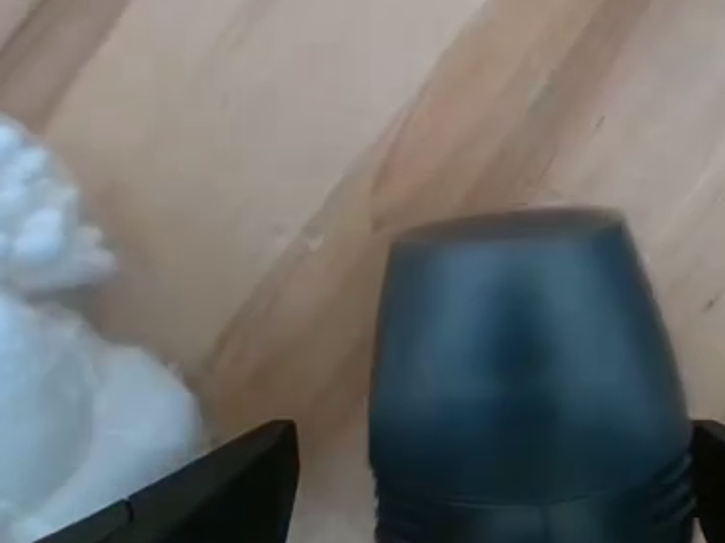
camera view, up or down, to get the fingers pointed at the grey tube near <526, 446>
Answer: up
